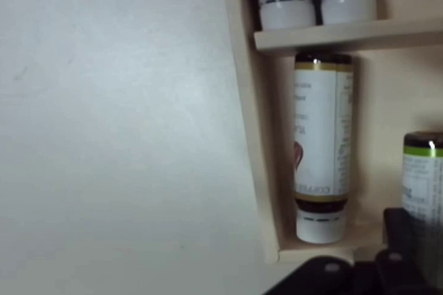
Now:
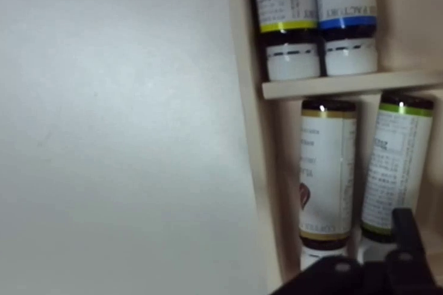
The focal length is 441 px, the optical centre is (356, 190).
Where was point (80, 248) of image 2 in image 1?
[72, 213]
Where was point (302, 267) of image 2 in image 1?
[299, 232]
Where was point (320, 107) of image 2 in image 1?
[313, 60]
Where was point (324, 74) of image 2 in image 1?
[319, 23]
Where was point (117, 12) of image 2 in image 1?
out of view
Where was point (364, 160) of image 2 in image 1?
[362, 119]
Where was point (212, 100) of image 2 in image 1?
[203, 56]
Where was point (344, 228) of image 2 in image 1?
[341, 190]
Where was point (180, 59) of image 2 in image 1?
[169, 13]
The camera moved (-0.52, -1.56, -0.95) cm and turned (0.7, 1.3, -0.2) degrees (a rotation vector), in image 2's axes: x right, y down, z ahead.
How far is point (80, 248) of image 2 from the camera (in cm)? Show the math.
In image 1: (72, 213)
Lens distortion: small
Corrected for the turn = (72, 213) rotated by (-0.7, -1.3, 0.2) degrees = (57, 218)
Shift in y = 218 − 248 = -30 px
Pixels from centre = 218 − 190 = 28 px
Depth = (focal length × move down − pixels from centre × move ahead) ÷ shift = (441 × (-1.56) − 28 × (-0.95)) ÷ (-30) = (-687.96 − (-26.6)) ÷ (-30) = -661.36 ÷ (-30) = 22.0 cm
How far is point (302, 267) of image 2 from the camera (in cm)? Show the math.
In image 1: (299, 232)
Lens distortion: small
Corrected for the turn = (299, 232) rotated by (-0.7, -1.3, 0.2) degrees = (289, 237)
Shift in y = 237 − 267 = -30 px
Pixels from centre = 237 − 190 = 47 px
Depth = (focal length × move down − pixels from centre × move ahead) ÷ shift = (441 × (-1.56) − 47 × (-0.95)) ÷ (-30) = (-687.96 − (-44.65)) ÷ (-30) = -643.31 ÷ (-30) = 21.4 cm
